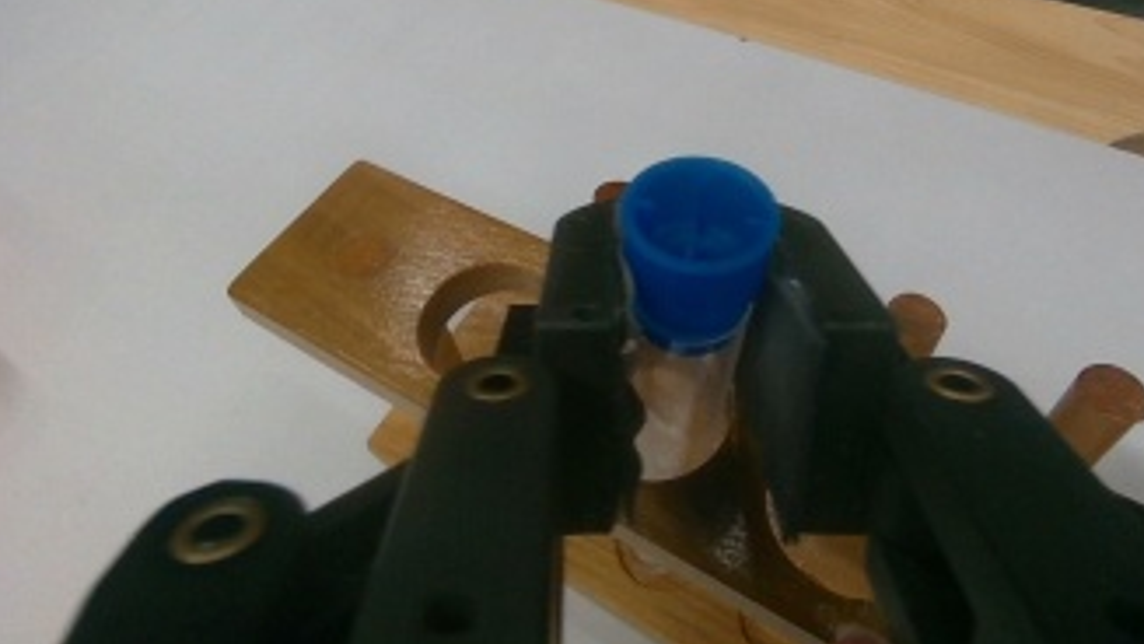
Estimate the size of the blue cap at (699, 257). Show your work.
Actual span ≈ 2.1 cm
Opposite edges: (699, 159), (699, 348)
Span in the image = 348 - 159 = 189 px
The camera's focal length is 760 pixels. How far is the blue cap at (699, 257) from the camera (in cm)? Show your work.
Depth = focal length * actual span / span in the image = 760 * 2.1 / 189 = 8.4 cm
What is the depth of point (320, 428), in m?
0.21
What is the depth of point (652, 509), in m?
0.09
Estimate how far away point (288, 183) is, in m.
0.27
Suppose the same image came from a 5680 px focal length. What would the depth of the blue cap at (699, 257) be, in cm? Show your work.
Depth = focal length * actual span / span in the image = 5680 * 2.1 / 189 = 63.1 cm
